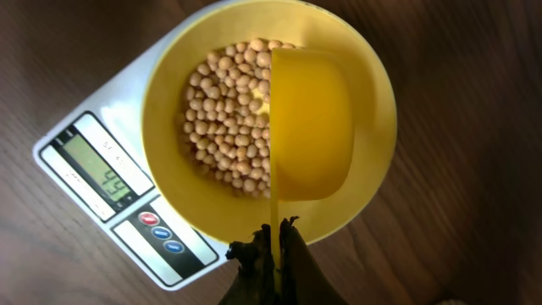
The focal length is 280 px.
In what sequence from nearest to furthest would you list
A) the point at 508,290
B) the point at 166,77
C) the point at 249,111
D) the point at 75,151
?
the point at 166,77 < the point at 249,111 < the point at 75,151 < the point at 508,290

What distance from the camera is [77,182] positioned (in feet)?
0.640

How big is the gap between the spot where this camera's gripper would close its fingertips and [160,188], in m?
0.065

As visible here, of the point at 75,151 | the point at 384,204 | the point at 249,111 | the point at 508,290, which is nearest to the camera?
the point at 249,111

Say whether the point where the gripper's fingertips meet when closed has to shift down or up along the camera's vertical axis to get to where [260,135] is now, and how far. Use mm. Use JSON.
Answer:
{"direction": "up", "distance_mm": 44}

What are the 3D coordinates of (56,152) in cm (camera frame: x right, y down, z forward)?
(-14.7, 0.1, 18.8)

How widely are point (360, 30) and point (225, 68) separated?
112 mm

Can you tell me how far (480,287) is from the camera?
260 mm

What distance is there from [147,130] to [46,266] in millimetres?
196

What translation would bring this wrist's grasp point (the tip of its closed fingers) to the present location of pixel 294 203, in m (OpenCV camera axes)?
(0.016, -0.004, 0.069)

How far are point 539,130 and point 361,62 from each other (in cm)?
20.7

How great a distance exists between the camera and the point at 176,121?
0.144 metres

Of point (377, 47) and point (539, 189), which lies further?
point (539, 189)

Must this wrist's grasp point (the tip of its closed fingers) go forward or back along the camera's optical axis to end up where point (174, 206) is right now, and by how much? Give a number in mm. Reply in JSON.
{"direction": "forward", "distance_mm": 38}

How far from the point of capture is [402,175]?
22.7 cm

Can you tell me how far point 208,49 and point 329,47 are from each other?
60 mm

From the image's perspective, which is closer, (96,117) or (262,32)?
(262,32)

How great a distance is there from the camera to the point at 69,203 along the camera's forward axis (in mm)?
216

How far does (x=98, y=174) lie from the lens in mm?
193

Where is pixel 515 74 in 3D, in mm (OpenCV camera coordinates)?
(193, -60, 213)

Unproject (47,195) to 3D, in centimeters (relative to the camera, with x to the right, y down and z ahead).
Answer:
(-17.3, 3.5, 21.3)

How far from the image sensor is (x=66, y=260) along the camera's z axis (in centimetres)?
22.6

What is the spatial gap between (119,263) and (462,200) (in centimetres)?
29.9

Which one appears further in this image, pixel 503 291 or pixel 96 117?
pixel 503 291

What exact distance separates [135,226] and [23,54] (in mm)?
142

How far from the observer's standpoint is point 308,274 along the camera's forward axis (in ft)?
0.206

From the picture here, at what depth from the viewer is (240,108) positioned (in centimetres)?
15.9
